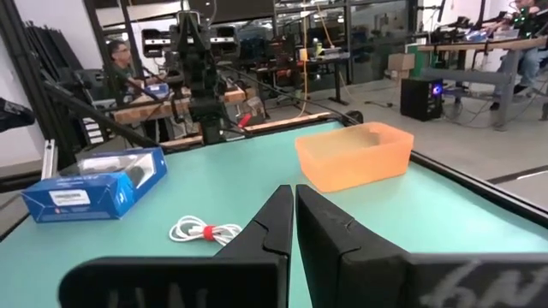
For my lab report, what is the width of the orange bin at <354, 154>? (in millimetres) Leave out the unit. 195
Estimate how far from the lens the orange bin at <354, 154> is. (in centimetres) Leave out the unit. 44.8
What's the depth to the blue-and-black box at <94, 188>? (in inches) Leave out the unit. 17.7
